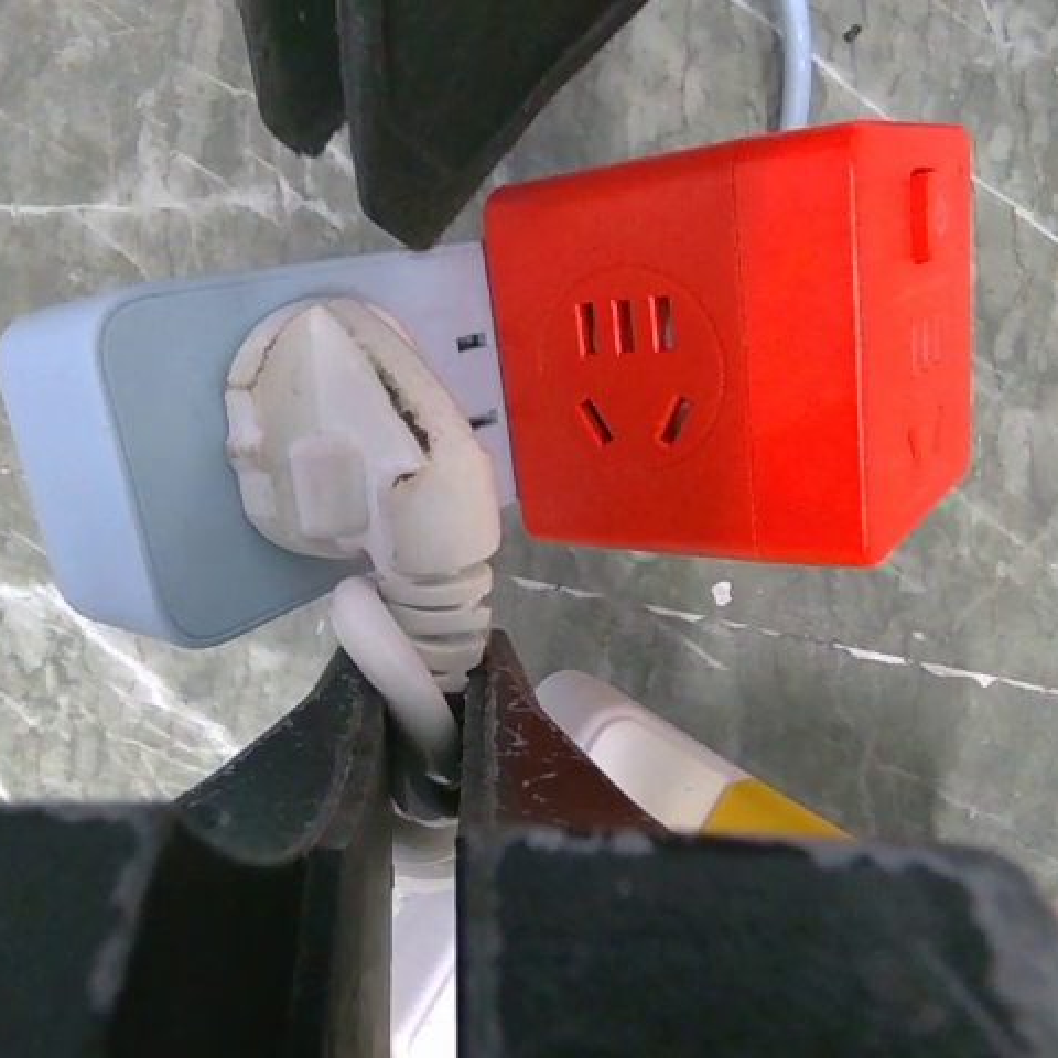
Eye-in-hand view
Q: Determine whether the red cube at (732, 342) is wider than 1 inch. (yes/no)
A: Yes
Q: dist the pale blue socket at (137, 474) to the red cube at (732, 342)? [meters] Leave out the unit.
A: 0.077
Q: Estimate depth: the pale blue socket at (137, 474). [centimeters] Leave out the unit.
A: 11.0
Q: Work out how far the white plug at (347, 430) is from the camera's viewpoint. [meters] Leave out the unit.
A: 0.113
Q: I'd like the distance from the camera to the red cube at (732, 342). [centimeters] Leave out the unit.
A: 12.6
